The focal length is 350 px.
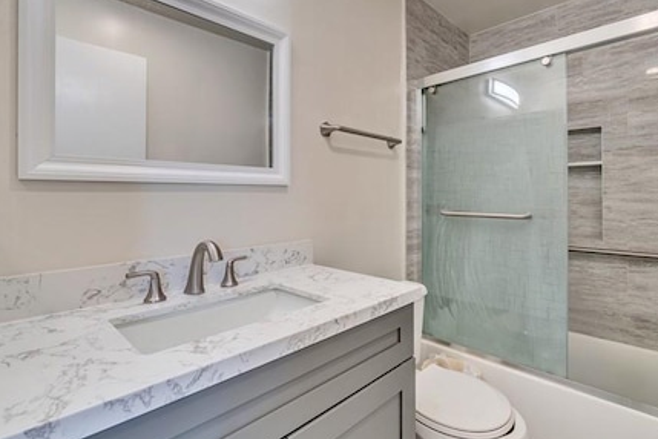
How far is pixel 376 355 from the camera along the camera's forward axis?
0.88 meters

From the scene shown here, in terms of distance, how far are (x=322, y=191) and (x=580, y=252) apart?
1.54m

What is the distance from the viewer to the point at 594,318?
1783 millimetres

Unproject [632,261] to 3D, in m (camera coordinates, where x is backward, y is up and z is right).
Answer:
(-1.63, -0.23, 1.63)

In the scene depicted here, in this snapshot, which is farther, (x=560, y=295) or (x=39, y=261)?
(x=560, y=295)

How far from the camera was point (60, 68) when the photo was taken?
921 millimetres

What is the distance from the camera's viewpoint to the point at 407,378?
37.9 inches

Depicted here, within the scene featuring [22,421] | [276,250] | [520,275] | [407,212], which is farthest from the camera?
[407,212]

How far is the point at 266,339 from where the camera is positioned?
671 mm

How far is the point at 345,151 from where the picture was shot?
1521mm

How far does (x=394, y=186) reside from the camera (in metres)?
1.77

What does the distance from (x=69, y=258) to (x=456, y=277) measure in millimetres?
1568

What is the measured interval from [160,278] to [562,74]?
1.67m

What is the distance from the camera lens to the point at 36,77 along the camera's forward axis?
888 millimetres

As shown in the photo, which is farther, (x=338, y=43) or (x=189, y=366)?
(x=338, y=43)

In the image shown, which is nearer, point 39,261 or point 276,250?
point 39,261

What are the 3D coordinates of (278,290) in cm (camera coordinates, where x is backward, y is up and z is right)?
(-112, -21, -13)

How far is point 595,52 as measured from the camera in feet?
5.41

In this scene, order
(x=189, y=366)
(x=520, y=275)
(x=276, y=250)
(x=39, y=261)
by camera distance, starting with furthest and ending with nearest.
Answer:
(x=520, y=275) > (x=276, y=250) > (x=39, y=261) > (x=189, y=366)

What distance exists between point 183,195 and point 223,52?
472mm

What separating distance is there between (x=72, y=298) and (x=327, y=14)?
128cm

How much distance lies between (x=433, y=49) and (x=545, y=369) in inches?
69.8

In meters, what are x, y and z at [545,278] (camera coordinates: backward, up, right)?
(-1.45, -0.27, 0.99)
